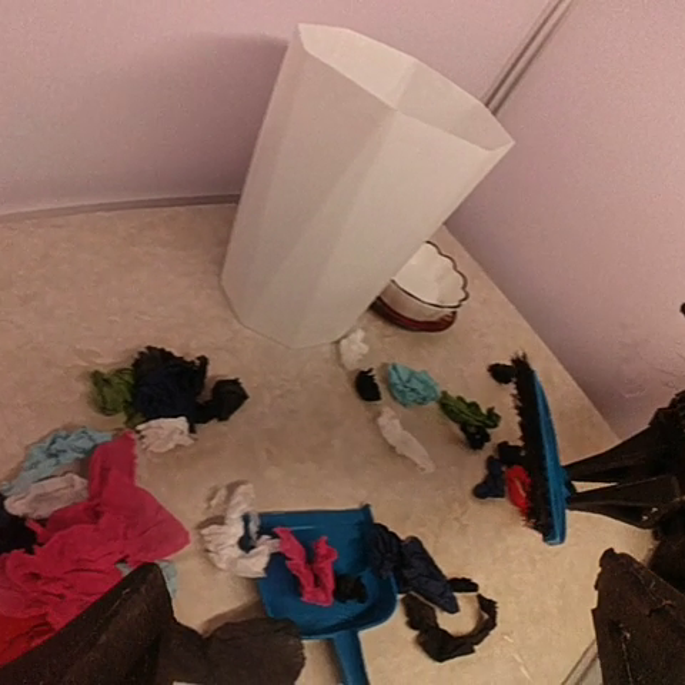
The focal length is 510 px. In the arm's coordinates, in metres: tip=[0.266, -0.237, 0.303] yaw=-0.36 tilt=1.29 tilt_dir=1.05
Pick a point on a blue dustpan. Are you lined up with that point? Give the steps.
Blue dustpan: at (346, 527)
Where the gripper would land if lowered vertically: below the picture
Offset right in the picture ~ 0.118 m
Offset up in the picture ~ 0.158 m
Picture right, in the arm's axes = (cos(yaw), sin(yaw)) = (cos(-0.36), sin(-0.36)) = (0.936, -0.352)
Picture up, in the arm's axes = (-sin(yaw), cos(yaw)) = (0.352, 0.936)
Move = offset right * picture right + offset up * picture up = 0.118 * (0.936, -0.352) + 0.158 * (0.352, 0.936) = (0.166, 0.106) m
Target = tip + move = (0.266, -0.237) + (0.166, 0.106) = (0.432, -0.131) m
Length of the move = sqrt(0.166**2 + 0.106**2) = 0.197 m
Lined up (within 0.02 m)? 0.197 >= 0.02, so no
